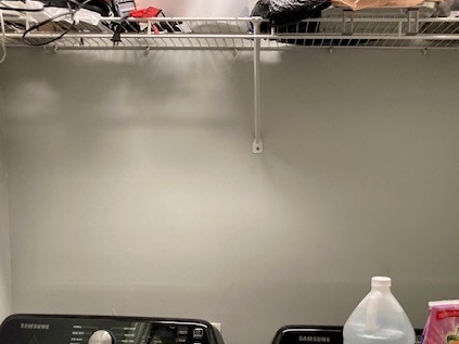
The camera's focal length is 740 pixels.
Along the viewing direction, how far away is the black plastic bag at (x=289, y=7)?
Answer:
Approximately 170.2 centimetres.
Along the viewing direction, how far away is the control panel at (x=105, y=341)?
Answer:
Approximately 191.2 centimetres.
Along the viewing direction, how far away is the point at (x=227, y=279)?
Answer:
Approximately 216.1 centimetres.
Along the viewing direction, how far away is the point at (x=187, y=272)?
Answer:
Approximately 216.6 centimetres.
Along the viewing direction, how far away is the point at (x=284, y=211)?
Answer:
Approximately 212.7 centimetres.
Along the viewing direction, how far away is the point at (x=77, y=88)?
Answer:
Approximately 211.5 centimetres.
